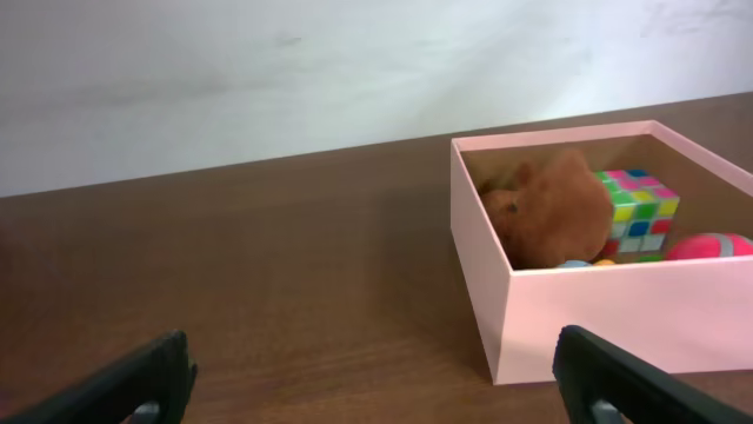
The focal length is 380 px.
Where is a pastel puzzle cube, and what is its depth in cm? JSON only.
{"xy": [644, 200], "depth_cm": 31.9}
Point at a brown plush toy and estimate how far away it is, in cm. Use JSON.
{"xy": [550, 216], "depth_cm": 29.5}
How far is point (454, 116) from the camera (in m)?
0.61
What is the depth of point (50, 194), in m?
0.57
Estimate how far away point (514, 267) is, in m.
0.32
